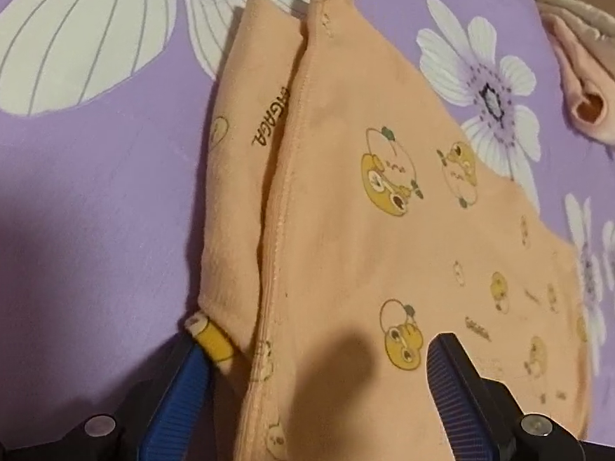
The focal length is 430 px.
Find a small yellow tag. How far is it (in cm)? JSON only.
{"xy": [210, 338], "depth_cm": 10.8}
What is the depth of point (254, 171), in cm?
13.5
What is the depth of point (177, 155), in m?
0.13
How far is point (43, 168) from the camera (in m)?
0.09
